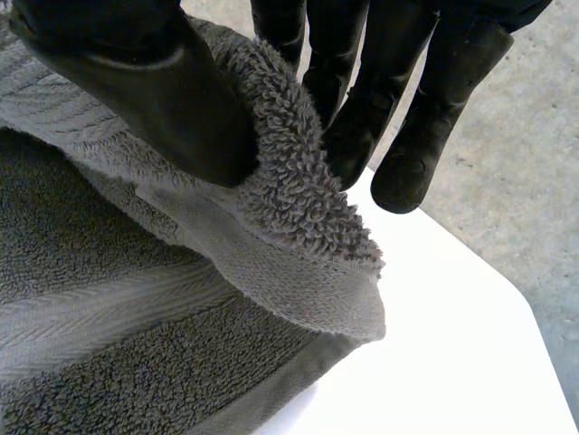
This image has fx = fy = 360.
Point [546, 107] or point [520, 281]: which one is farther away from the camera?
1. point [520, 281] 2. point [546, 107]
1.
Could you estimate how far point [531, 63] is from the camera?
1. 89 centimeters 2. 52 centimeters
2.
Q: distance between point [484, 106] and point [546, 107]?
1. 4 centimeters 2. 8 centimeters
2.
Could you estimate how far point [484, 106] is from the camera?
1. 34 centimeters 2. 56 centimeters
2.
